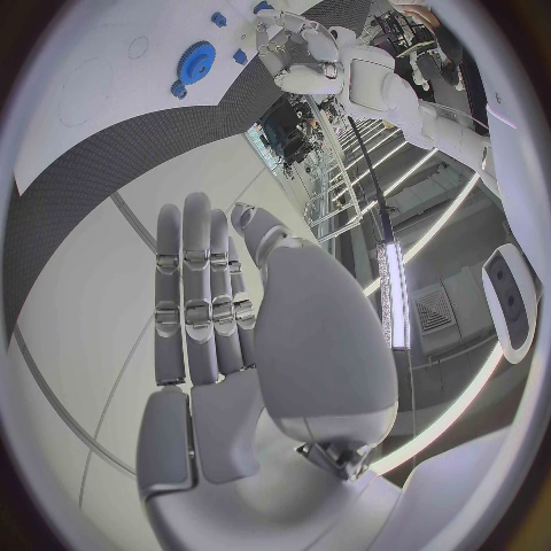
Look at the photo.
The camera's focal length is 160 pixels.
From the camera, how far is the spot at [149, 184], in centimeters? 81.3
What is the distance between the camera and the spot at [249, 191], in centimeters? 127.0
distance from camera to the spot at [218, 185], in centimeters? 112.2
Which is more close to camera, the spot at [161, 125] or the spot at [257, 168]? spot at [161, 125]
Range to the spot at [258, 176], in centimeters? 130.2
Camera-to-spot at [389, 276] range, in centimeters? 54.0
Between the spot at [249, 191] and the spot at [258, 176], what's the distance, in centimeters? 15.7
